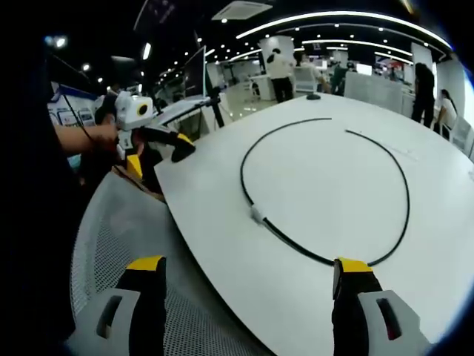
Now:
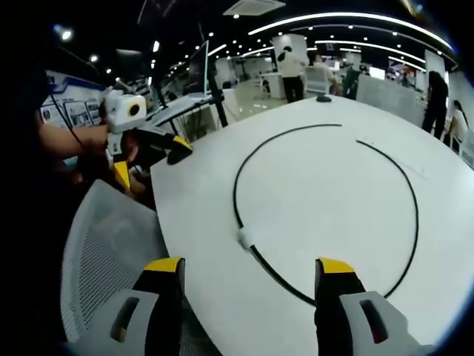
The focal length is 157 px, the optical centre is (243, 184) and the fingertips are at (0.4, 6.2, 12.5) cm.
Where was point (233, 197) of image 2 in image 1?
[241, 182]
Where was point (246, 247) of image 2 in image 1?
[259, 220]
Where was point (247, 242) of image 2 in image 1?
[260, 216]
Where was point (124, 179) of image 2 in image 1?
[137, 170]
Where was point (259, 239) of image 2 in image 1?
[269, 214]
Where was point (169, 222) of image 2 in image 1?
[181, 211]
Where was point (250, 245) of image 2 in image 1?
[263, 218]
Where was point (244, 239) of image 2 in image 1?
[257, 214]
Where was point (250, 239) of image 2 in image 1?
[262, 213]
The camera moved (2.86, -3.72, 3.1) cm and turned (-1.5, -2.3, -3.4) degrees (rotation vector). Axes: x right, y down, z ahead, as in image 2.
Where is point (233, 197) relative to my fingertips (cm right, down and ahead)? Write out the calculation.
In image 1: (241, 182)
Lens distortion: small
With the camera's turn undone = (241, 182) rotated by (1.5, 2.3, 3.4) degrees = (248, 178)
Shift in y = 178 - 197 = -19 px
Pixels from centre = 178 - 184 = -6 px
Depth = (focal length · move down - pixels from centre · move ahead) / shift = (157 · (-3.72) - (-6) · 3.1) / (-19) = (-584.04 - (-18.6)) / (-19) = -565.44 / (-19) = 29.8 cm
Right of the camera = (x - centre x) · depth / focal length = (233 - 243) · 29.8 / 157 = -1.9 cm
Down from the camera = (y - centre y) · depth / focal length = (197 - 184) · 29.8 / 157 = 2.5 cm
Offset = (right, down, depth) - fingertips = (-1.9, 2.5, 29.8) - (0.4, 6.2, 12.5) = (-2.3, -3.7, 17.3) cm
Between the fingers? no
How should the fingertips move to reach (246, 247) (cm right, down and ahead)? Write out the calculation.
In image 1: (259, 220)
Lens distortion: too large to triangulate
Depth by eye ≈ 22.0 cm
Right of the camera ≈ 0.3 cm
Down from the camera ≈ 9.3 cm
Offset = (right, down, depth) - fingertips = (0.3, 9.3, 22.0) - (0.4, 6.2, 12.5) = (-0.1, 3.1, 9.5) cm
Between the fingers? no
